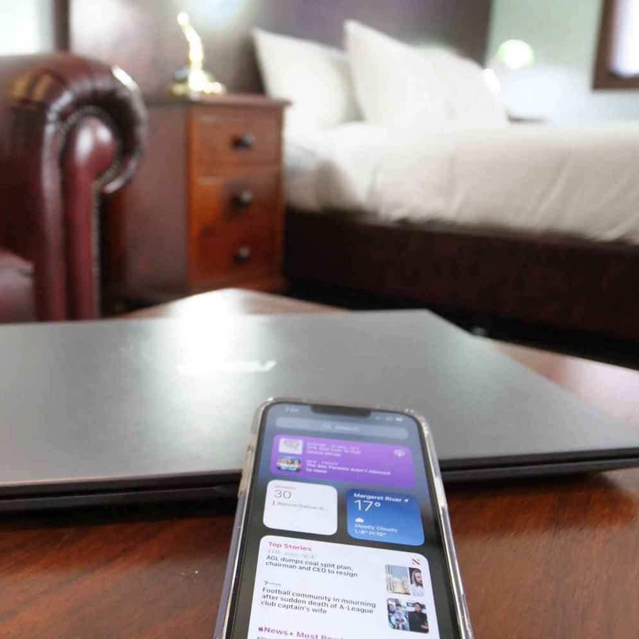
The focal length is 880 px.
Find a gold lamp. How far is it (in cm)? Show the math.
Pixel: (193, 66)
Opposite edges: (184, 11), (198, 93)
Apparent span = sqrt((198 - 184)^2 + (93 - 11)^2) = 83 px
Physical span ≈ 24.0 cm
Distance from the camera = focal length * physical span / apparent span = 880 * 24.0 / 83 = 254.5 cm
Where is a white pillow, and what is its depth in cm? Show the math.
Pixel: (393, 80)
Opposite edges: (344, 23), (436, 124)
Apparent span = sqrt((436 - 344)^2 + (124 - 23)^2) = 137 px
Physical span ≈ 46.0 cm
Distance from the camera = focal length * physical span / apparent span = 880 * 46.0 / 137 = 295.5 cm
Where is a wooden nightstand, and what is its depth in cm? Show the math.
Pixel: (201, 202)
Opposite edges: (151, 302), (255, 97)
Apparent span = sqrt((255 - 151)^2 + (302 - 97)^2) = 230 px
Physical span ≈ 63.1 cm
Distance from the camera = focal length * physical span / apparent span = 880 * 63.1 / 230 = 241.4 cm
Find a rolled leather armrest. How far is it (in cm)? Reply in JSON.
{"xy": [12, 159], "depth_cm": 160.6}
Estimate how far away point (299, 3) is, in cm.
322.0
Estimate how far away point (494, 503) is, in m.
0.853
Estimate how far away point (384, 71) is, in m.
2.918
